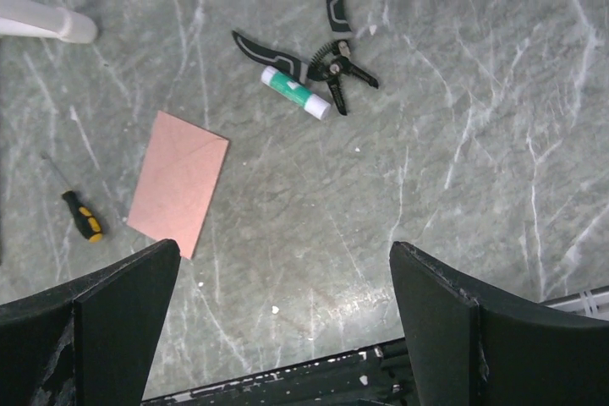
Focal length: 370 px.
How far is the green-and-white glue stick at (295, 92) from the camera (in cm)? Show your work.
Physical size ≈ 8.6 cm
Opposite edges: (263, 71), (327, 113)
Size in pixels = √((327 - 263)² + (113 - 71)²) = 77 px
Distance from the camera = focal length · physical size / size in pixels = 370 · 8.6 / 77 = 41.3 cm
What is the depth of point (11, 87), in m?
0.541
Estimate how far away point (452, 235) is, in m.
0.379
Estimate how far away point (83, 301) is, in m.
0.085
